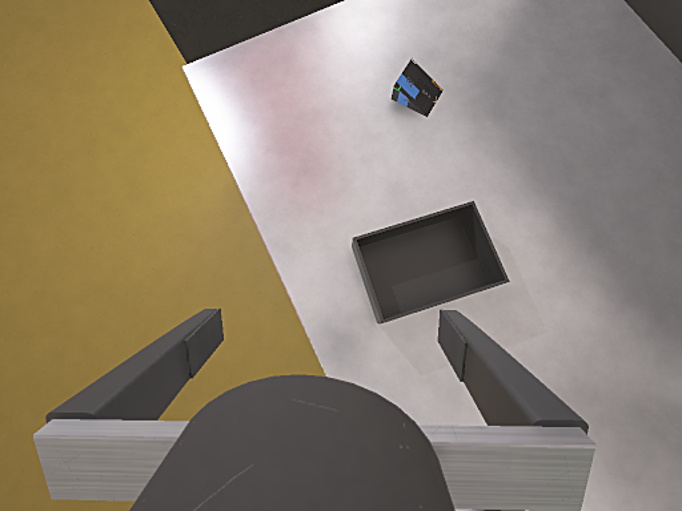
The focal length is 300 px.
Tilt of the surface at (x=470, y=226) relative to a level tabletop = 88 degrees
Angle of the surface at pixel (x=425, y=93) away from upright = 66 degrees
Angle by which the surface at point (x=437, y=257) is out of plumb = 90 degrees
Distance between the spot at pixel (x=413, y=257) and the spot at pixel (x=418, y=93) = 283 mm
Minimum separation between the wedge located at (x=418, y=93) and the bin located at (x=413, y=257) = 180 mm
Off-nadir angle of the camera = 13 degrees
